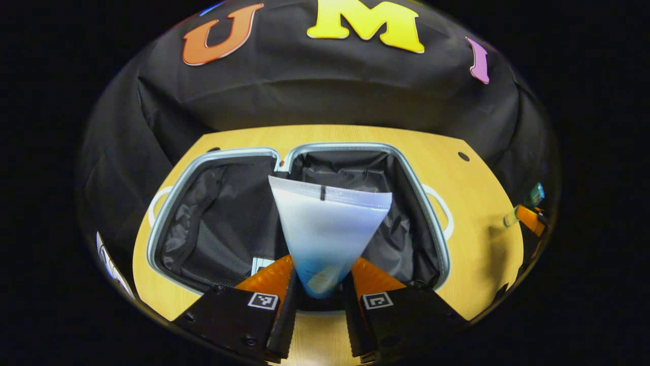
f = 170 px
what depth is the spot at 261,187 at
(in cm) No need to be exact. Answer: Along the camera's viewing axis, the spot at 261,187 is 25 centimetres out.
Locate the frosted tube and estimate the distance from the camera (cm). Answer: 327,229, 7 centimetres
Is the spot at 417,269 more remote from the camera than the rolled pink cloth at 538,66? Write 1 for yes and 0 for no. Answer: There isn't a rolled pink cloth in this view.
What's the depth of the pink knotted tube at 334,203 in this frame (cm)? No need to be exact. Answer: I don't see a pink knotted tube.
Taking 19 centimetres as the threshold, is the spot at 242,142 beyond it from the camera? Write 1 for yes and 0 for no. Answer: 1
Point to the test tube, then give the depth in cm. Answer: I'd need a view that shows the test tube, and this one doesn't.
